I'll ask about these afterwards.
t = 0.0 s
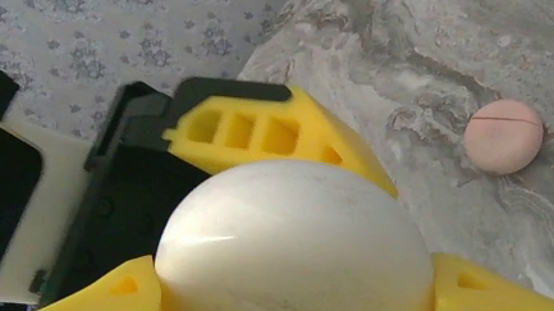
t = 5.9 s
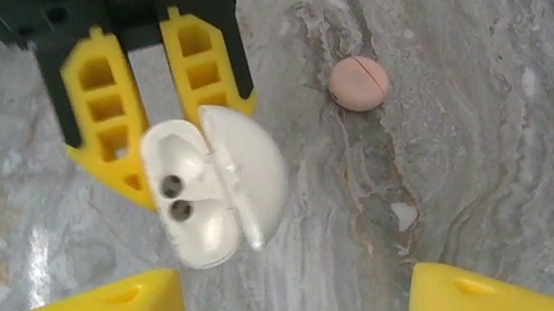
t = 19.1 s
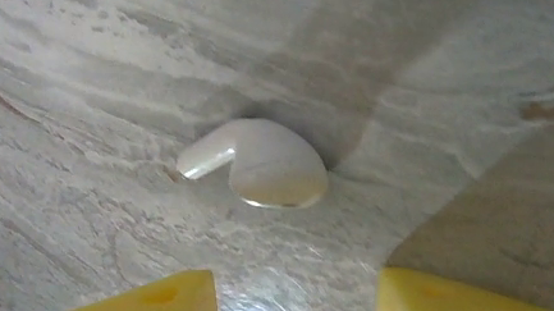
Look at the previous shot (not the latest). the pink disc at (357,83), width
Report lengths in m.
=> 0.050 m
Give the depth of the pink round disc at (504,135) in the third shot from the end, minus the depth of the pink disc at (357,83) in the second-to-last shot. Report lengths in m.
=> -0.096 m
